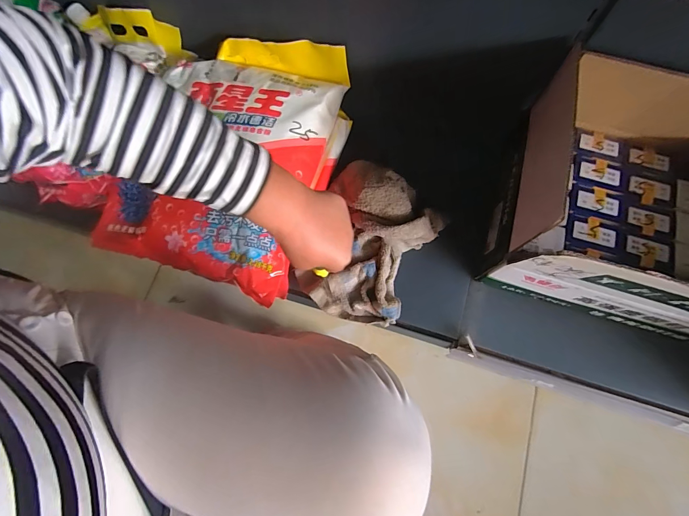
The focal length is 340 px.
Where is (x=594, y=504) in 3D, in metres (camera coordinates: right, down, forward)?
(0.449, 0.443, 0.618)

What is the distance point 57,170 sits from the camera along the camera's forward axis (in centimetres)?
52.6

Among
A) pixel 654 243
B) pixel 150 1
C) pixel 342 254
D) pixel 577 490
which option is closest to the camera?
pixel 342 254

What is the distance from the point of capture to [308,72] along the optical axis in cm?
55.0

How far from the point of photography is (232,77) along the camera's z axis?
53.7 cm

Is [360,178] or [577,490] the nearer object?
[360,178]

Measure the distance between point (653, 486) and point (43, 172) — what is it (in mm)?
1139

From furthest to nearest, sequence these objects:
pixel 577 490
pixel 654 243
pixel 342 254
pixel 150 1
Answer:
pixel 577 490
pixel 150 1
pixel 654 243
pixel 342 254

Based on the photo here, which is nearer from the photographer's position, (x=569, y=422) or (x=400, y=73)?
(x=400, y=73)

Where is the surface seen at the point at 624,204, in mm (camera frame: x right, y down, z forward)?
(379, -73, 467)

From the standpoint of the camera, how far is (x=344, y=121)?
578 mm

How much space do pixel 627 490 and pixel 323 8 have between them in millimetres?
934

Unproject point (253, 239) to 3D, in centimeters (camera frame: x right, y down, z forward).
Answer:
(-12.9, -2.7, 49.0)

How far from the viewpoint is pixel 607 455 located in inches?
25.86

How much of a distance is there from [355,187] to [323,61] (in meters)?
0.196

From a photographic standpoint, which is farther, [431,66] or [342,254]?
[431,66]

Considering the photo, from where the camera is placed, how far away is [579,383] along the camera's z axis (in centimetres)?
50.5

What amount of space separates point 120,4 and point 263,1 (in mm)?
246

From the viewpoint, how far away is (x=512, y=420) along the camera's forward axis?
62.9cm

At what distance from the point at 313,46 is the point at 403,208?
27.5 cm

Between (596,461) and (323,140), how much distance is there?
0.776 metres

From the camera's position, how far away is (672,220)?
464 millimetres

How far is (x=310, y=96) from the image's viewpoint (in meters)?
0.529
